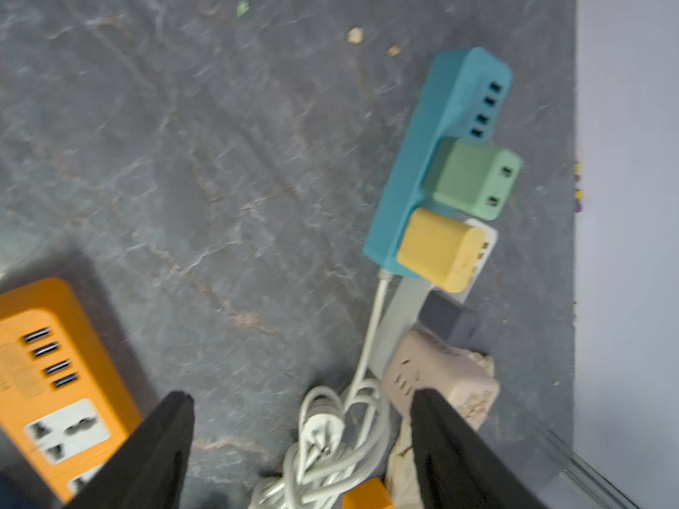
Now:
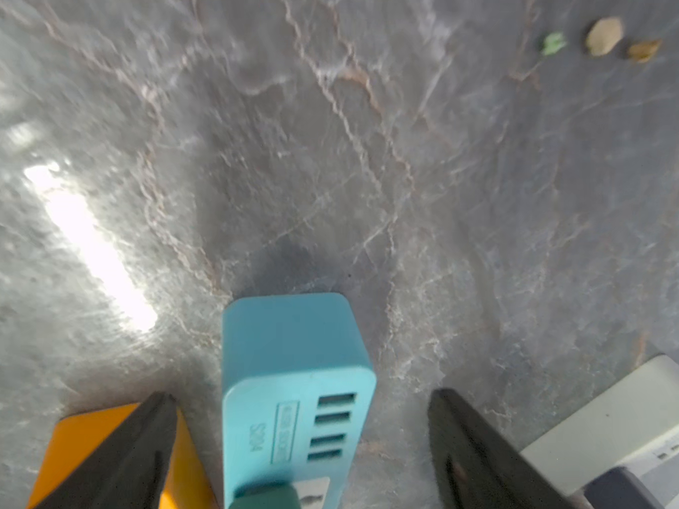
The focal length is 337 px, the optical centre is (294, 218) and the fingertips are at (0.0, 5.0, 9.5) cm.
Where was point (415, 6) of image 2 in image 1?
out of view
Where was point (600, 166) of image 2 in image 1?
[295, 61]
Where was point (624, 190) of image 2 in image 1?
[322, 76]
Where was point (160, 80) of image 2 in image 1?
out of view
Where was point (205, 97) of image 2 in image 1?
[25, 42]
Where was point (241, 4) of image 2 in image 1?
out of view
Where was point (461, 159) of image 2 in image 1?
[199, 65]
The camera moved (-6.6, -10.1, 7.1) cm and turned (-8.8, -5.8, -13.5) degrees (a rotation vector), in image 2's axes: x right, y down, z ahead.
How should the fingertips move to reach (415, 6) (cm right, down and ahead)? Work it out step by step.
In image 1: out of view, so can't triangulate
Depth by eye ≈ 8.5 cm
Right of the camera ≈ 3.0 cm
Down from the camera ≈ -5.0 cm
From the fingertips = (right, down, depth) - fingertips = (3.0, -5.0, 8.5) - (0.0, 5.0, 9.5) = (3.0, -10.0, -1.0) cm
Between the fingers? no
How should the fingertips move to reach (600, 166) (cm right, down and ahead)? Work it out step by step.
In image 1: (295, 61)
Lens distortion: small
With the camera's turn undone = (295, 61) rotated by (8.8, 5.8, 13.5) degrees = (378, 0)
Disparity in x = 378 - 600 = -222 px
Pixels from centre = 378 - 294 = 84 px
Depth = (focal length × move right - pixels from centre × move ahead) / disparity = (337 × (-6.6) - 84 × 7.1) / (-222) = (-2224.2 - 596.4) / (-222) = -2820.6 / (-222) = 12.7 cm
Right of the camera = (x - centre x) × depth / focal length = (600 - 294) × 12.7 / 337 = 11.5 cm
Down from the camera = (y - centre y) × depth / focal length = (166 - 218) × 12.7 / 337 = -2.0 cm
From the fingertips = (right, down, depth) - fingertips = (11.5, -2.0, 12.7) - (0.0, 5.0, 9.5) = (11.5, -7.0, 3.2) cm
Between the fingers? no
